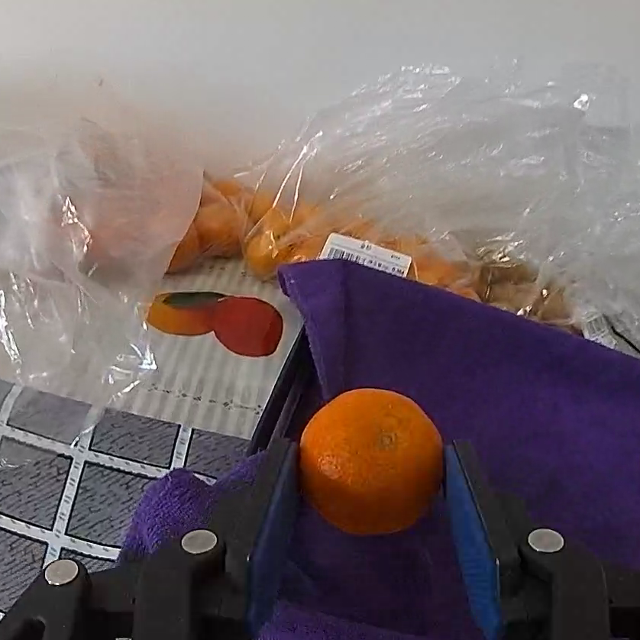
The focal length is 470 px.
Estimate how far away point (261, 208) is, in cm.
30.1
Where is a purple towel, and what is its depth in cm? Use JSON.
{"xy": [609, 444], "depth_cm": 25.9}
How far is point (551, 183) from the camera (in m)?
0.335
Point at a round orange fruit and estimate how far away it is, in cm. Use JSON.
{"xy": [371, 448], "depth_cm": 11.0}
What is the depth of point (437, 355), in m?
0.272
